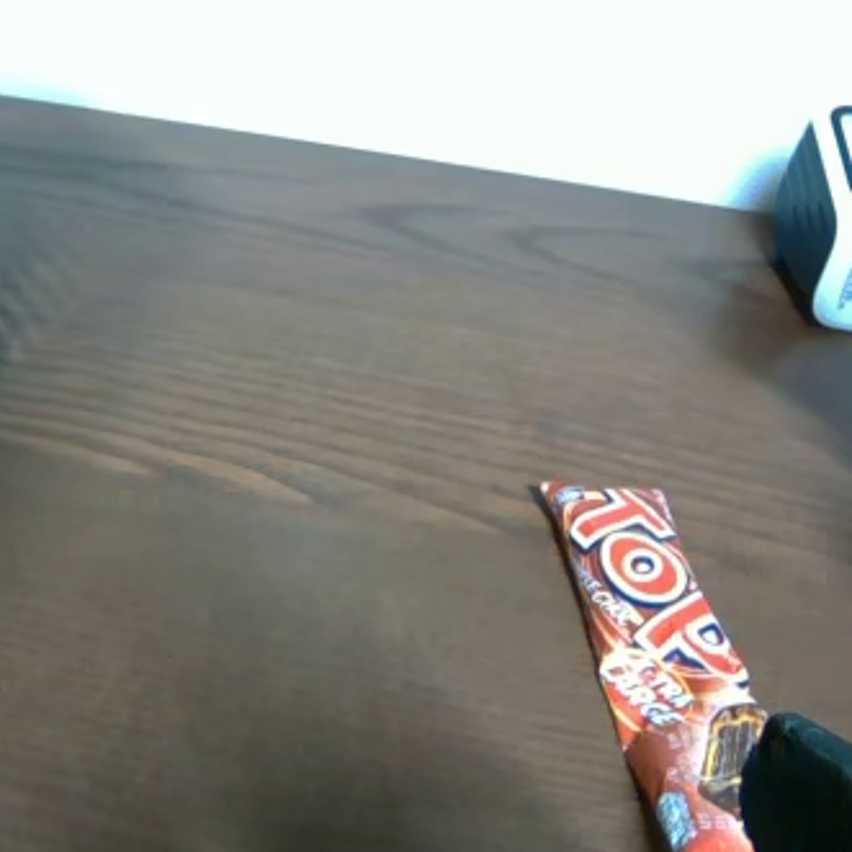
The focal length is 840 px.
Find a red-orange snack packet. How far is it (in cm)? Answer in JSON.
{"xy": [688, 719], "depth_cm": 24.5}
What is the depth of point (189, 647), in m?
0.268
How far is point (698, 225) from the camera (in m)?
0.551
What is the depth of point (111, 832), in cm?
22.3
